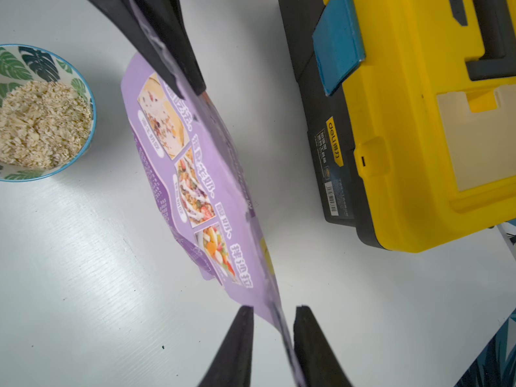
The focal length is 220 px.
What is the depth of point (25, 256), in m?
0.238
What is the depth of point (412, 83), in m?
0.155
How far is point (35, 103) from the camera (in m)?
0.224
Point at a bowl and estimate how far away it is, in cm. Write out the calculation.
Pixel: (22, 62)
Edges: (31, 46), (31, 180)
Apparent size = 180 − 46 = 134 px
True size ≈ 12.1 cm
Depth = focal length × true size ÷ apparent size = 220 × 12.1 ÷ 134 = 19.9 cm
